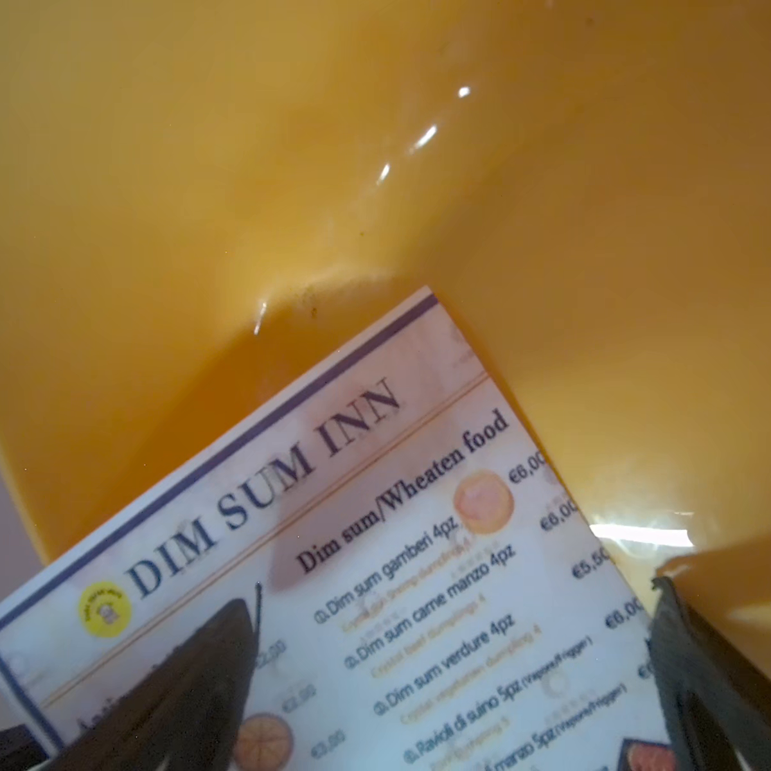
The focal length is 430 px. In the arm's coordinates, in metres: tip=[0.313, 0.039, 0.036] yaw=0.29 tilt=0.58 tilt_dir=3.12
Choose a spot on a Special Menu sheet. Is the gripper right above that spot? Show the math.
Special Menu sheet: pixel (455, 630)
Going straight down, the gripper lands at: (457, 619)
Error right in the picture ≈ -0.001 m
Error up in the picture ≈ -0.004 m
Picture right, in the arm's axes = (cos(yaw), sin(yaw)) = (cos(0.29), sin(0.29)) = (0.958, 0.286)
Picture up, in the arm's axes = (-sin(yaw), cos(yaw)) = (-0.286, 0.958)
Move = error right × picture right + error up × picture up = -0.001 × (0.958, 0.286) + (-0.004) × (-0.286, 0.958) = (0.000, -0.004) m
Goal = tip + move = (0.313, 0.039) + (0.000, -0.004) = (0.313, 0.035) m
Distance to move = √(0.000² + (-0.004)²) = 0.004 m
Lined up (within 0.02 m)? 0.004 < 0.02, so yes
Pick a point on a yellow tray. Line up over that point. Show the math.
Yellow tray: pixel (733, 218)
Going straight down, the gripper lands at: (457, 619)
Error right in the picture ≈ 0.039 m
Error up in the picture ≈ 0.079 m
Picture right, in the arm's axes = (cos(yaw), sin(yaw)) = (cos(0.29), sin(0.29)) = (0.958, 0.286)
Picture up, in the arm's axes = (-sin(yaw), cos(yaw)) = (-0.286, 0.958)
Move = error right × picture right + error up × picture up = 0.039 × (0.958, 0.286) + 0.079 × (-0.286, 0.958) = (0.015, 0.087) m
Goal = tip + move = (0.313, 0.039) + (0.015, 0.087) = (0.328, 0.126) m
Distance to move = √(0.015² + 0.087²) = 0.088 m
Lined up before moving (within 0.02 m)? 0.088 ≥ 0.02, so no
